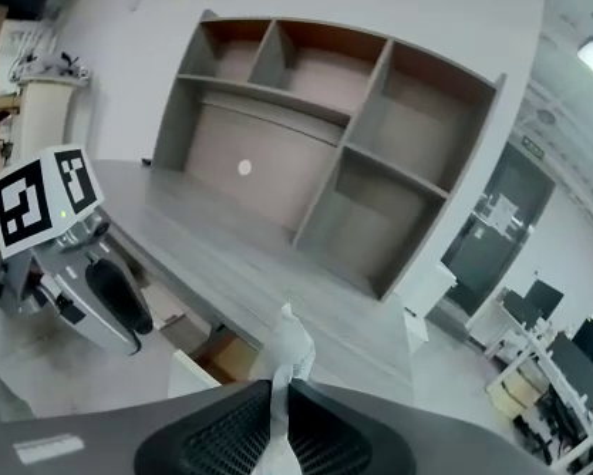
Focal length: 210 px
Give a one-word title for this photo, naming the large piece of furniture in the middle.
Desk
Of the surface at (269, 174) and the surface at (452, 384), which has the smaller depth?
The surface at (269, 174)
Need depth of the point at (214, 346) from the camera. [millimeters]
Roughly 272 millimeters
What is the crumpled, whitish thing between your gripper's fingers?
It looks like a piece of thin, crumpled tissue or cloth.
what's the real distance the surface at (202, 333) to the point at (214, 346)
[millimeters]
Roughly 490 millimeters
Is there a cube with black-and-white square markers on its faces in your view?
Yes, on the left.
